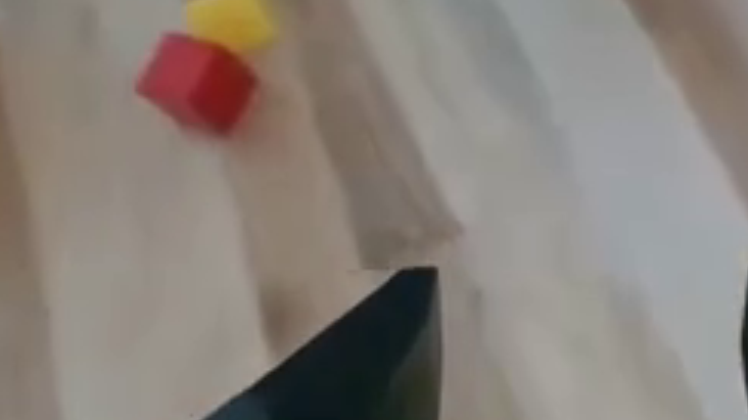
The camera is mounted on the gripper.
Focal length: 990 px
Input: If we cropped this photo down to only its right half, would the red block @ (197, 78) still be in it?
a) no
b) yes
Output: a
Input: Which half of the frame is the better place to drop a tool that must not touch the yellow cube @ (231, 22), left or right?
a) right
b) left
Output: a
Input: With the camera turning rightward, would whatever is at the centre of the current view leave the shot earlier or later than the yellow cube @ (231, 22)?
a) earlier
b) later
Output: b
